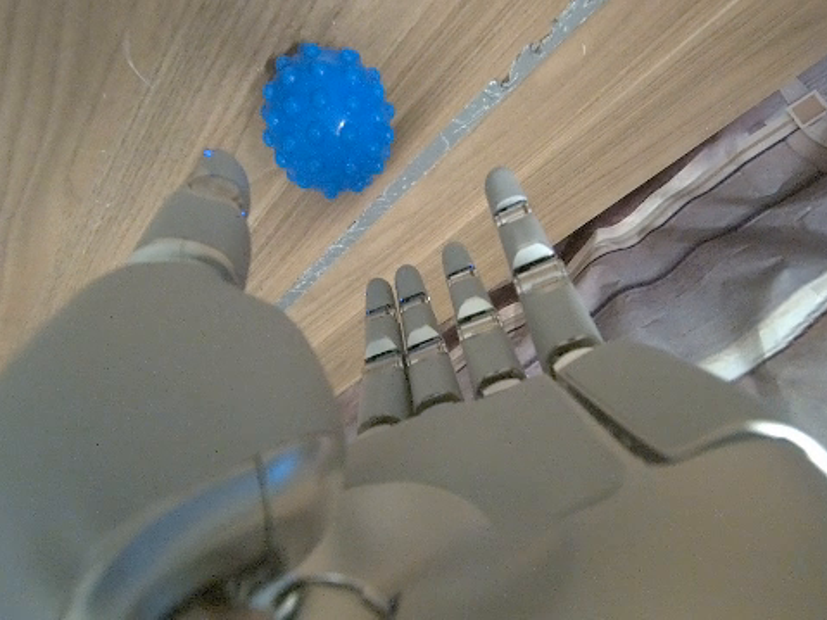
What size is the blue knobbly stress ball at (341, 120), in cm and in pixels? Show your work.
True span ≈ 5.4 cm
Opposite edges: (265, 120), (389, 120)
Span in pixels = 389 - 265 = 124 px
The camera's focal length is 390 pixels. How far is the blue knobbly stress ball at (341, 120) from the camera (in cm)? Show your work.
Distance from the camera = focal length × true span / span in pixels = 390 × 5.4 / 124 = 17.0 cm
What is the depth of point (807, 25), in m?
0.306
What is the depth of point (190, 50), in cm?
16.8
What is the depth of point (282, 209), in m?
0.264
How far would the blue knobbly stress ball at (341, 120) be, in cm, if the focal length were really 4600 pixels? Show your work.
Distance from the camera = focal length × true span / span in pixels = 4600 × 5.4 / 124 = 200.3 cm
